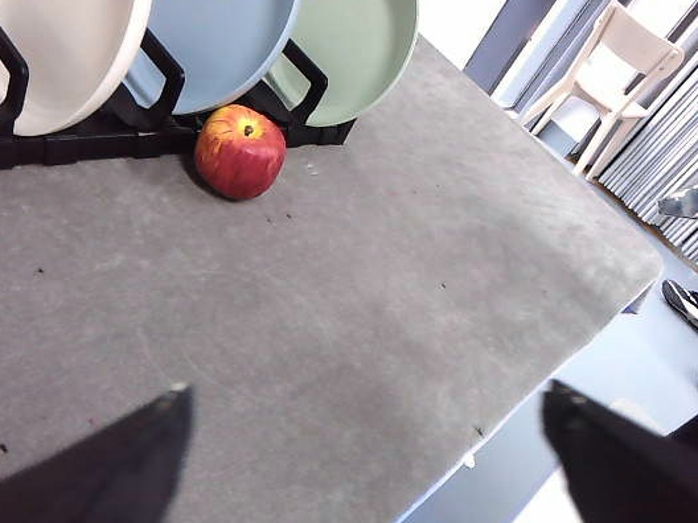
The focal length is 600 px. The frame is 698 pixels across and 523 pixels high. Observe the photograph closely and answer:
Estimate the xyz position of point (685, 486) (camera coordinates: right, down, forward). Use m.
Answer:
(0.048, 0.032, 0.084)

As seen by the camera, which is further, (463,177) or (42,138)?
(463,177)

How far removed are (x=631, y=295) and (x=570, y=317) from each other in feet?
0.556

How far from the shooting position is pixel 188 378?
378mm

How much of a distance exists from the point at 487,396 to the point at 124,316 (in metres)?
0.294

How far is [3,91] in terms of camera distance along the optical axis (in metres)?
0.450

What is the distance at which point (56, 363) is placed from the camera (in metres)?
0.347

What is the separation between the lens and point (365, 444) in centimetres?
40.6

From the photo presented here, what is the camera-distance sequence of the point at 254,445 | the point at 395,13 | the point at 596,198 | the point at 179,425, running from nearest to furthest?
the point at 179,425 < the point at 254,445 < the point at 395,13 < the point at 596,198

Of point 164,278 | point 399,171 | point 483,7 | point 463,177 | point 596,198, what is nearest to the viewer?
point 164,278

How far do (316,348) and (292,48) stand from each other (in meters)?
0.332

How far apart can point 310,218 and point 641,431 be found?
0.470 m

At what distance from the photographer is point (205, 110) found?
19.67 inches

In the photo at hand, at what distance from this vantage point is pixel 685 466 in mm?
89

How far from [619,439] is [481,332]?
1.551 feet

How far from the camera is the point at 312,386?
0.419m

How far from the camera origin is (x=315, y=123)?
0.630m

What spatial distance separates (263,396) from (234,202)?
0.638 ft

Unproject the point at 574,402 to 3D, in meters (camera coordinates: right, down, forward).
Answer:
(0.045, 0.028, 0.118)

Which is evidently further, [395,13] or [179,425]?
[395,13]

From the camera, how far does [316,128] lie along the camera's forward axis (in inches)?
25.12

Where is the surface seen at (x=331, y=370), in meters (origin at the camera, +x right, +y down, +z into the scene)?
(-0.013, 0.080, 0.437)

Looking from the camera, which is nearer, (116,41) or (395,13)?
(116,41)
